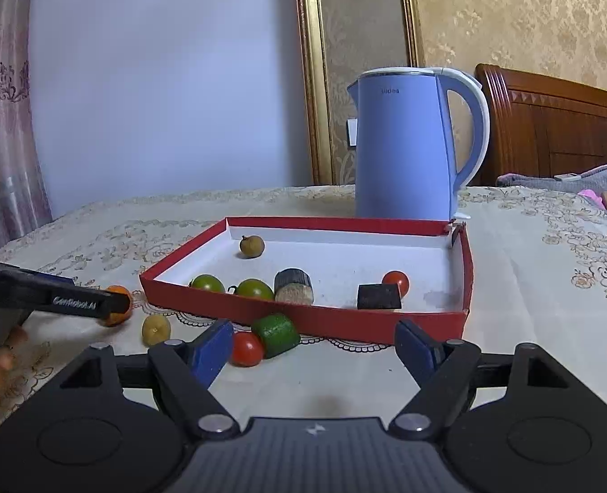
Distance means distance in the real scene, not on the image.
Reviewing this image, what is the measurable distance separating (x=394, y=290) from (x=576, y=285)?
8.59 inches

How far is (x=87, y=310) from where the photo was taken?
0.208m

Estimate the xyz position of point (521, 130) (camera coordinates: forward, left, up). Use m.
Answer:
(0.974, -0.787, 0.422)

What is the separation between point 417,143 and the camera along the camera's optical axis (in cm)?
40.9

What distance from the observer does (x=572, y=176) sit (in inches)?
37.53

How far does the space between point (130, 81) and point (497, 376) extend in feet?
4.636

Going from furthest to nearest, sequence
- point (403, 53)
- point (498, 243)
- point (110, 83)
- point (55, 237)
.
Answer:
point (110, 83) → point (403, 53) → point (55, 237) → point (498, 243)

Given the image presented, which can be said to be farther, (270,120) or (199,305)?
(270,120)

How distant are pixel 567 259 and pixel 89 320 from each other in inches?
22.22

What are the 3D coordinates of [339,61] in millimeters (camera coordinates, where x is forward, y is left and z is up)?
(975, -114, 605)

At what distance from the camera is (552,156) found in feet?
3.244

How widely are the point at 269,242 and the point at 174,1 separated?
3.774ft

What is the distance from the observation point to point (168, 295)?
1.031ft

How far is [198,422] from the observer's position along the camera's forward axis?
56 mm

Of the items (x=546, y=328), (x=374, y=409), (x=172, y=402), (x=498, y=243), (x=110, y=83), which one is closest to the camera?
(x=172, y=402)

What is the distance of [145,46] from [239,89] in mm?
445

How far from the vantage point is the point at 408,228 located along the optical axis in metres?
0.394

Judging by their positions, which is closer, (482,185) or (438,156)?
(438,156)

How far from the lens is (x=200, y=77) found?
1079mm

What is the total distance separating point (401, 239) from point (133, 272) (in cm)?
35.9

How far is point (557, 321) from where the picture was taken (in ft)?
0.747

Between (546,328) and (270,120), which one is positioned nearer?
(546,328)

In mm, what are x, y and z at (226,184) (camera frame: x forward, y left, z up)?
(1219, 289, 232)
